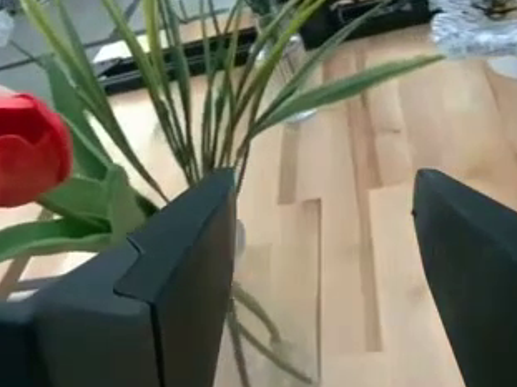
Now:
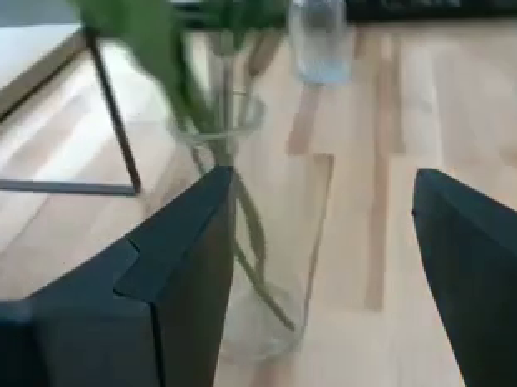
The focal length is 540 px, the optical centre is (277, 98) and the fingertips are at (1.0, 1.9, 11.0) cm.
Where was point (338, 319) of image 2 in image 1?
[346, 364]
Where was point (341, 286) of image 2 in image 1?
[344, 335]
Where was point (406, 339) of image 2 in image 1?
[407, 377]
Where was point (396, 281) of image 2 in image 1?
[390, 322]
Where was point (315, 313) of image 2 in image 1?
[326, 364]
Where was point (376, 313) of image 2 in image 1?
[378, 354]
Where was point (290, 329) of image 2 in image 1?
[308, 384]
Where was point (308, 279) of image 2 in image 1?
[316, 332]
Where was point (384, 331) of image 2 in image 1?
[387, 371]
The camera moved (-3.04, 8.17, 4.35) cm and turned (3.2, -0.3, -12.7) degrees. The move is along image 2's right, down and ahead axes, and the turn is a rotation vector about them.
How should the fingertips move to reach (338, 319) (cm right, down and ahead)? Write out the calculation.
Same point in image 1: (346, 364)
Lens distortion: small
Without the rotation = (346, 364) rotated by (-3.2, 0.3, 12.7) degrees = (286, 412)
Parallax in y = 412 - 319 = 93 px
Pixels from centre = 412 - 98 = 314 px
Depth = (focal length * move down - pixels from centre * move ahead) / parallax = (540 * 8.17 - 314 * 4.35) / 93 = (4411.8 - 1365.9) / 93 = 3045.9 / 93 = 32.8 cm
Right of the camera = (x - centre x) * depth / focal length = (338 - 277) * 32.8 / 540 = 3.7 cm
Down from the camera = (y - centre y) * depth / focal length = (319 - 98) * 32.8 / 540 = 13.4 cm
From the fingertips = (right, down, depth) - fingertips = (3.7, 13.4, 32.8) - (1.0, 1.9, 11.0) = (2.7, 11.5, 21.8) cm
Is that point where the fingertips would close? no
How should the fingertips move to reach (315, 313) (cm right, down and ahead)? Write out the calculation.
Same point in image 1: (326, 364)
Lens distortion: small
Without the rotation = (326, 364) rotated by (-3.2, 0.3, 12.7) degrees = (265, 407)
Parallax in y = 407 - 313 = 94 px
Pixels from centre = 407 - 98 = 309 px
Depth = (focal length * move down - pixels from centre * move ahead) / parallax = (540 * 8.17 - 309 * 4.35) / 94 = (4411.8 - 1344.15) / 94 = 3067.65 / 94 = 32.6 cm
Right of the camera = (x - centre x) * depth / focal length = (315 - 277) * 32.6 / 540 = 2.3 cm
Down from the camera = (y - centre y) * depth / focal length = (313 - 98) * 32.6 / 540 = 13.0 cm
From the fingertips = (right, down, depth) - fingertips = (2.3, 13.0, 32.6) - (1.0, 1.9, 11.0) = (1.3, 11.1, 21.6) cm
Is that point where the fingertips would close? no
